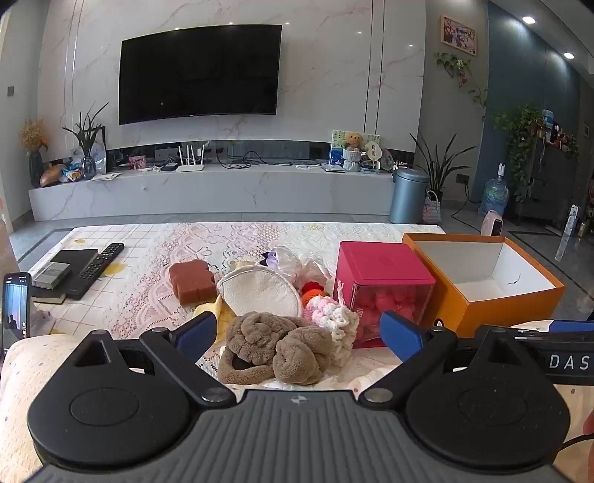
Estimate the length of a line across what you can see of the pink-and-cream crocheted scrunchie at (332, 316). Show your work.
True size ~ 8.9 cm
Opposite edges: (318, 294), (351, 350)
Size in the image = sqrt((351 - 318)**2 + (350 - 294)**2) = 65 px
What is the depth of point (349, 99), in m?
1.79
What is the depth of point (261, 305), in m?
0.40
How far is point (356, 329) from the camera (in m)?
0.34
